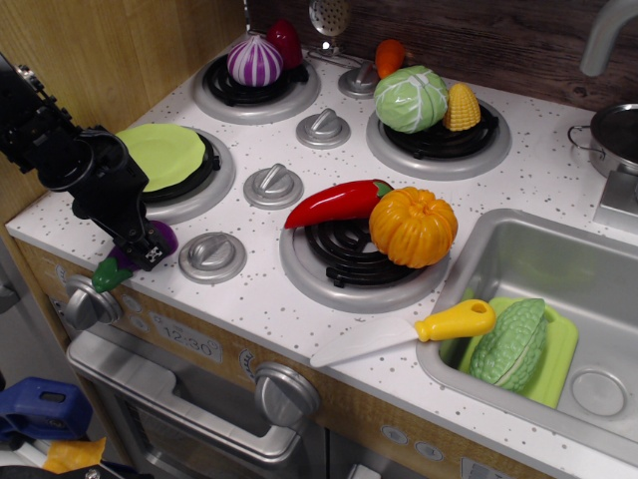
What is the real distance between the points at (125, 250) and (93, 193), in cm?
4.7
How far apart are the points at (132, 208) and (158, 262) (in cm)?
6.3
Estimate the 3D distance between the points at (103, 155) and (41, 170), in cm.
4.0
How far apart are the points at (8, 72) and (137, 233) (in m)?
0.134
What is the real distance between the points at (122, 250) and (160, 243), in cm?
3.2
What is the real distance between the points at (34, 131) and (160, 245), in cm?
12.4
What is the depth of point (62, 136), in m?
0.377
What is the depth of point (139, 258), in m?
0.446
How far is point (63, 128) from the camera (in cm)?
38.8
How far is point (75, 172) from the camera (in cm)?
39.5
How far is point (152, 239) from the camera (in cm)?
44.5
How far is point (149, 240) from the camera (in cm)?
44.4
